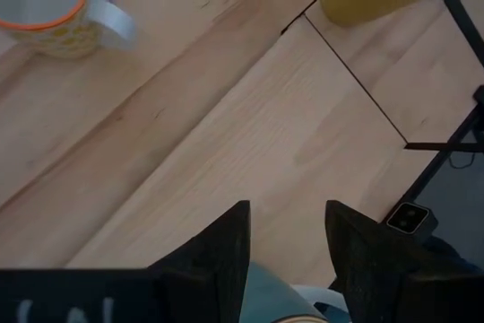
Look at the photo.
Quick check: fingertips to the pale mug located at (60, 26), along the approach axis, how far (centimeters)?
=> 10.5cm
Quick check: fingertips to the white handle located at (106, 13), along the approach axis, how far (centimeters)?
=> 12.5cm
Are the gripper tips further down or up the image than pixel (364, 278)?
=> up
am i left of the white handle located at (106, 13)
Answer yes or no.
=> no
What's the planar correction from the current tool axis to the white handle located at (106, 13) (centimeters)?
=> left: 12.0cm, up: 8.5cm
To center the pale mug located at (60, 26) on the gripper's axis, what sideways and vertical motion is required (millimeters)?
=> left: 141mm, up: 75mm
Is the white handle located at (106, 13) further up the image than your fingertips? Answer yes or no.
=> yes
